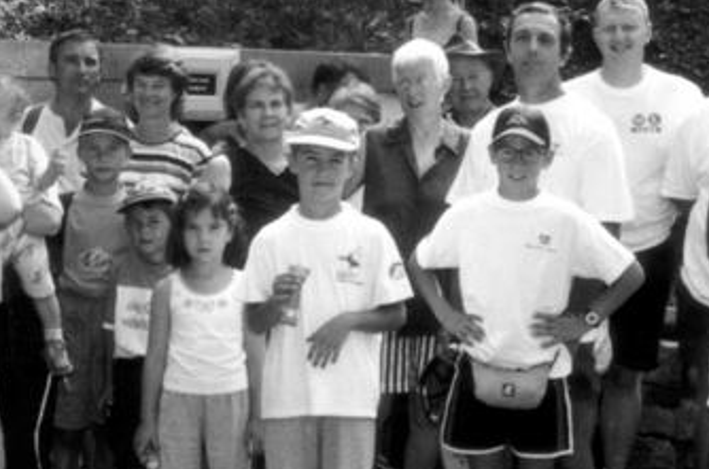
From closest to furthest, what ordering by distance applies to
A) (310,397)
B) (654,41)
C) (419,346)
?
(310,397), (419,346), (654,41)

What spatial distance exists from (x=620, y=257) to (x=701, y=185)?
1.13 metres

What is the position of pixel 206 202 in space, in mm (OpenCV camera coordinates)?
(-491, -105, 5018)

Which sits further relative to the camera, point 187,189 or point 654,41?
point 654,41

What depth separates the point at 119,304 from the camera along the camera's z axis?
5.43m

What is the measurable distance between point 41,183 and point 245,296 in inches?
34.2

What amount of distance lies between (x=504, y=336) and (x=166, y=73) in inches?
62.4

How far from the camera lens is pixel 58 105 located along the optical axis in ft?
19.3

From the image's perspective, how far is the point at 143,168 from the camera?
5532 mm

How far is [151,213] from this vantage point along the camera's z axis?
5216 millimetres

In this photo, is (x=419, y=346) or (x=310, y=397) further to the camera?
(x=419, y=346)

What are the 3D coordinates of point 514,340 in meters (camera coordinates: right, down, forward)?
(0.52, 0.35, 5.11)

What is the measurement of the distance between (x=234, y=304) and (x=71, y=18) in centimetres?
488

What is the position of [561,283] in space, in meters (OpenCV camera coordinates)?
(0.68, 0.16, 5.15)

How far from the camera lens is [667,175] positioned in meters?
6.22

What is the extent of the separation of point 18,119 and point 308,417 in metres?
1.56

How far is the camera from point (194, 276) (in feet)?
16.7

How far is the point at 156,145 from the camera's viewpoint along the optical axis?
560cm

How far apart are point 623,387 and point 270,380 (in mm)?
1849

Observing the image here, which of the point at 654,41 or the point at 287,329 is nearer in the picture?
the point at 287,329

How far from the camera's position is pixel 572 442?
5.38m

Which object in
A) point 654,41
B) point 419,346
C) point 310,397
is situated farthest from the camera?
point 654,41

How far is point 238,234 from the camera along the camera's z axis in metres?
5.48
